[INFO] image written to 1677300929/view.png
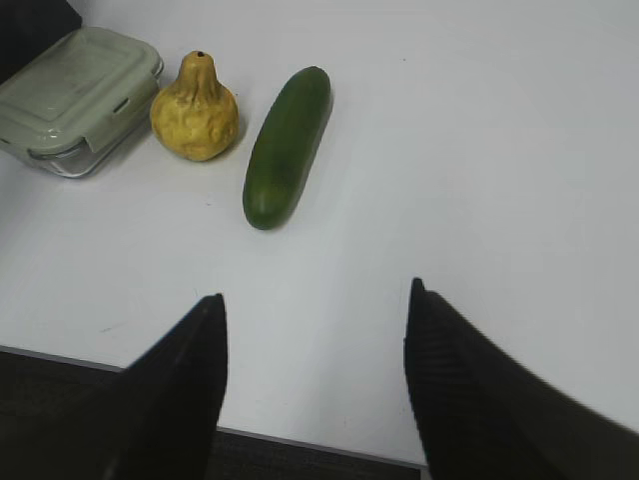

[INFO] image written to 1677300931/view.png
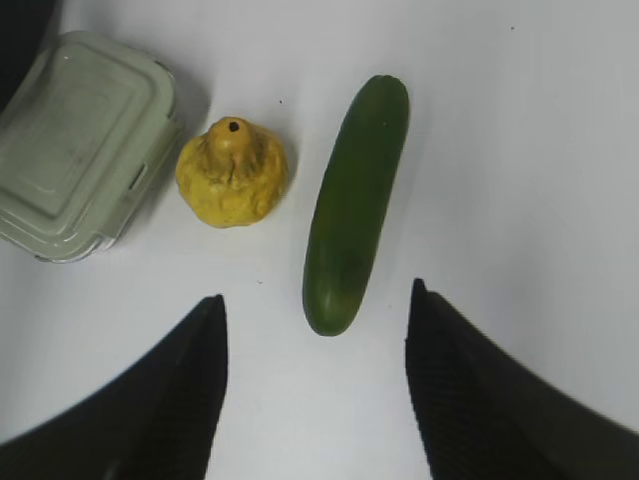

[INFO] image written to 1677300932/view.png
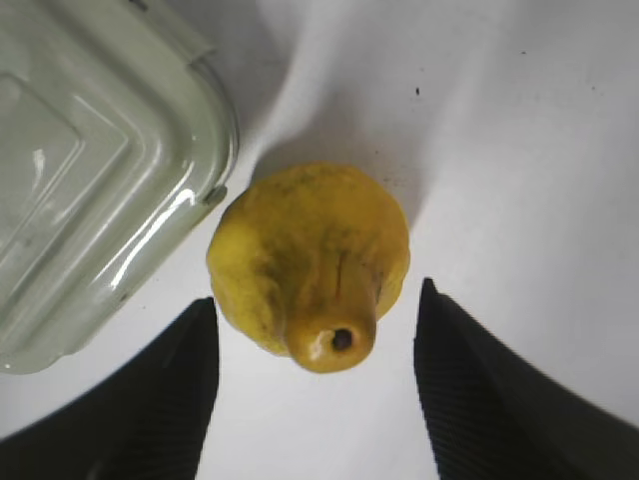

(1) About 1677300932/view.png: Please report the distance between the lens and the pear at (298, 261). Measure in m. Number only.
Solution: 0.143
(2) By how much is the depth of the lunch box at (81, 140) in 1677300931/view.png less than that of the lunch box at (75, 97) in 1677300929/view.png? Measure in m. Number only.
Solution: 0.092
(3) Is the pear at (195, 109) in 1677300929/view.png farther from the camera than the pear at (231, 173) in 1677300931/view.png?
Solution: yes
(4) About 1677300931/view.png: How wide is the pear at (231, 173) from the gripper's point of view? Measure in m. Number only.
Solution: 0.071
